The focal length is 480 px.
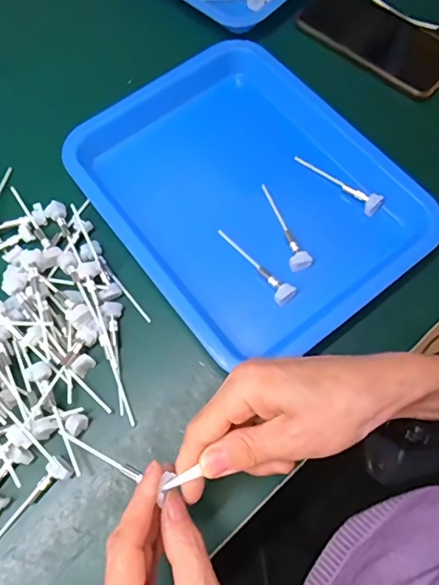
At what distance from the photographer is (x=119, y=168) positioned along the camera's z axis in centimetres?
45.7

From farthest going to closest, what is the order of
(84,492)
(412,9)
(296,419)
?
(412,9) → (84,492) → (296,419)

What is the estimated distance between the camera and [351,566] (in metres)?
0.413

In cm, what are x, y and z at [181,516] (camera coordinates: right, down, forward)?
(-2.1, 12.3, 26.9)

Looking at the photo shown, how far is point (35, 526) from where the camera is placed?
1.130 ft

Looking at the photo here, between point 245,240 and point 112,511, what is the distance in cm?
26.3

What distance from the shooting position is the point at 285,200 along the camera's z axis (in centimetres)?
46.6

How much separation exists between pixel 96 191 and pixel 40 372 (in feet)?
0.514

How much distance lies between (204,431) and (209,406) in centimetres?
1.4

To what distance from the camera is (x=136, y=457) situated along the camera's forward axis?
1.179ft

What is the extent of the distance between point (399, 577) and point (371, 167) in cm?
32.8

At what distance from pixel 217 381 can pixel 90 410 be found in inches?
3.95

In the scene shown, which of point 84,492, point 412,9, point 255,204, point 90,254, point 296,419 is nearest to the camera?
point 296,419

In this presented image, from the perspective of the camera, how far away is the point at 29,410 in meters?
0.355

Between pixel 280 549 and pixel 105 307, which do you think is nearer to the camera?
pixel 105 307

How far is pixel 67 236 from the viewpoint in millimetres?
415

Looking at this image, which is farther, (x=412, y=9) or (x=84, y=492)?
(x=412, y=9)

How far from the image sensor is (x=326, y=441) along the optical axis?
25.3cm

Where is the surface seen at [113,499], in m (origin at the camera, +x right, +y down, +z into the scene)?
(-0.076, 0.147, 0.346)

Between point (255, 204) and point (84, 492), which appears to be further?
point (255, 204)

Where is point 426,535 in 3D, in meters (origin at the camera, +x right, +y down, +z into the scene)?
(0.165, 0.193, 0.391)

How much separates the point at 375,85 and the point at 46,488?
0.468m

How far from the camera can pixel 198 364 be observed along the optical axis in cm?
38.2
